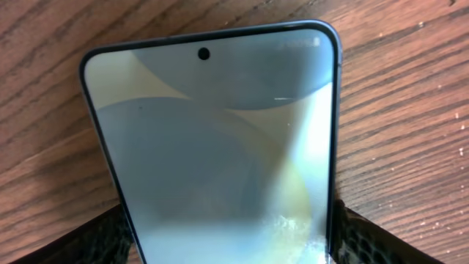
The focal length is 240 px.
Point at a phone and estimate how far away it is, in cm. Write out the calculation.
Pixel: (214, 102)
Edge pixels: (100, 142), (335, 142)
Size in pixels = 335 - 100 = 235 px
Actual size ≈ 7.9 cm
Distance from the camera = focal length * actual size / size in pixels = 240 * 7.9 / 235 = 8.1 cm
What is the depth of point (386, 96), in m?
0.080
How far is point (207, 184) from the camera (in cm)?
8.5
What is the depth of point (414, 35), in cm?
7.3
